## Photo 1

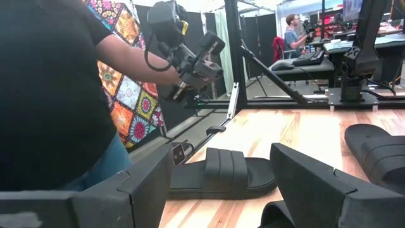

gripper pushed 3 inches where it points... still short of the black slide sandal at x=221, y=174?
yes
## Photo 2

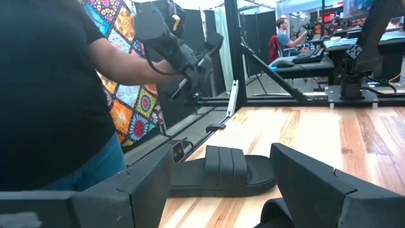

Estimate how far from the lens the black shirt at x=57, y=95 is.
The black shirt at x=57, y=95 sits about 15.9 inches away.
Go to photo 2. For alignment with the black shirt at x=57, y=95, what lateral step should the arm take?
Around 11.9 inches to the left.
